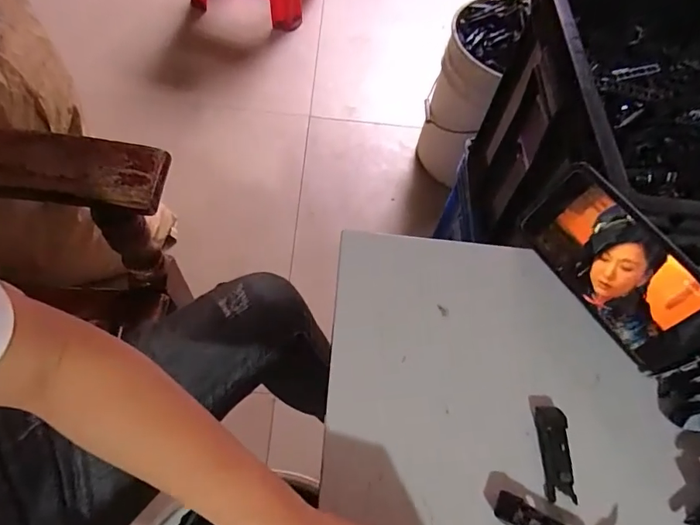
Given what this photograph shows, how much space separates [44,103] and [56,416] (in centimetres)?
55.0

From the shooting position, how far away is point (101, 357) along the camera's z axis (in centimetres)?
28.1

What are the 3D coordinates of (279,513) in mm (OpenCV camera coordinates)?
(-39, 139, 247)

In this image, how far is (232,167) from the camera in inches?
48.43

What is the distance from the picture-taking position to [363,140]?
1286mm

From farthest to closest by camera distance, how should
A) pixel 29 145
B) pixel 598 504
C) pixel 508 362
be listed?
1. pixel 29 145
2. pixel 508 362
3. pixel 598 504

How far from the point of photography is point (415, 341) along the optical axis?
38.4cm

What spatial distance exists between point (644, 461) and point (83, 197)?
0.561 m

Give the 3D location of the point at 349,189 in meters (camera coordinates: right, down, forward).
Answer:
(-0.004, -0.189, 1.221)

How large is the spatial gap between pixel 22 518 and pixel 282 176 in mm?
952

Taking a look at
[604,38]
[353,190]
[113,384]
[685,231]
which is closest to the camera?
[113,384]

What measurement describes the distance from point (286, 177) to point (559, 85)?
778 millimetres

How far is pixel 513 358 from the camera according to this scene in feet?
1.259

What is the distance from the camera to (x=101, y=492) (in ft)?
1.386

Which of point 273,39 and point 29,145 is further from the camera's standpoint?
point 273,39

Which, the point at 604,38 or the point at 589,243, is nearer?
the point at 589,243

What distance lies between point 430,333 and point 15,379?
0.298m

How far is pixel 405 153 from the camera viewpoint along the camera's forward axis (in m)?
1.314

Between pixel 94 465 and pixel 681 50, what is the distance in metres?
0.850

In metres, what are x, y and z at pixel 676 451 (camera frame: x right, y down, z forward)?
(0.247, 0.144, 0.356)

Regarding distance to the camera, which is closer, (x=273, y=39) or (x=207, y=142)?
(x=207, y=142)

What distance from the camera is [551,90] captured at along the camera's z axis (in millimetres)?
551

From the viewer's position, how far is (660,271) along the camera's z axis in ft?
1.203
